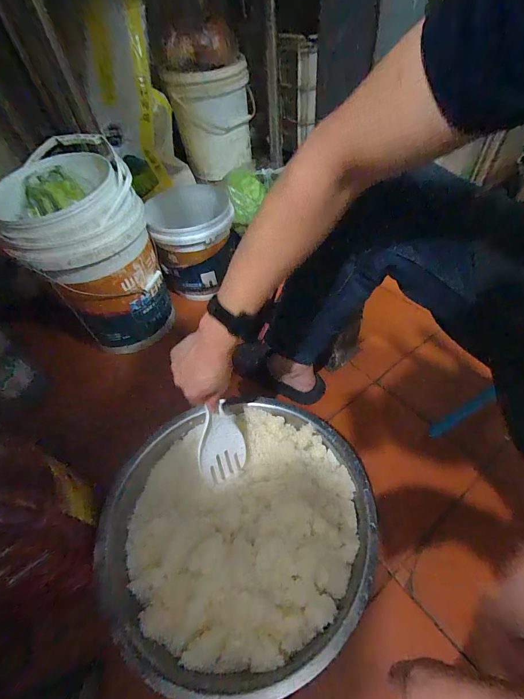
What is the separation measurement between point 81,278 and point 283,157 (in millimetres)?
989

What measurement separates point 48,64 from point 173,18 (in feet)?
1.313

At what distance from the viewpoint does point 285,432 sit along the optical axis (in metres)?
0.663

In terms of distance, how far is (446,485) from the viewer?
67.4 centimetres

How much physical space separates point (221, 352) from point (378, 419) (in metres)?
0.500

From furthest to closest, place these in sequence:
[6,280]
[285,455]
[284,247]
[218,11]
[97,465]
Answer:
[218,11] → [6,280] → [97,465] → [285,455] → [284,247]

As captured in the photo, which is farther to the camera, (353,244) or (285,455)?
(285,455)

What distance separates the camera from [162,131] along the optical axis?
3.584 feet

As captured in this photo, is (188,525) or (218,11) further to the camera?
(218,11)

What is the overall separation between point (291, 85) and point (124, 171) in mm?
794

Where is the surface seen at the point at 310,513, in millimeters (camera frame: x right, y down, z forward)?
(81, 270, 520)

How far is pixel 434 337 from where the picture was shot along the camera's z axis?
91.8cm

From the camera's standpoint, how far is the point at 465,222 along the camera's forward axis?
40.8 centimetres

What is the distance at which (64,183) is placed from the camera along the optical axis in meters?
0.749

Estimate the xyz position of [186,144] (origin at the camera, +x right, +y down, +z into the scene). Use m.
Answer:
(-0.253, -0.702, 1.192)

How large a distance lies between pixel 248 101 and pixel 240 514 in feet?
4.418

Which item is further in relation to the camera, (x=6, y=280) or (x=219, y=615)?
(x=6, y=280)

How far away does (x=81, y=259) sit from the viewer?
741 millimetres

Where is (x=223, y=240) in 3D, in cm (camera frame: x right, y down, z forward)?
(-10.8, -31.4, 99.2)

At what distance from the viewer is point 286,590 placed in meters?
0.465

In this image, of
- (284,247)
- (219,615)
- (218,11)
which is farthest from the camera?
(218,11)

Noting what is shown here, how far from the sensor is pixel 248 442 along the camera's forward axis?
664mm

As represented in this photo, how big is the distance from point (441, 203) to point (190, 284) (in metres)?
0.810
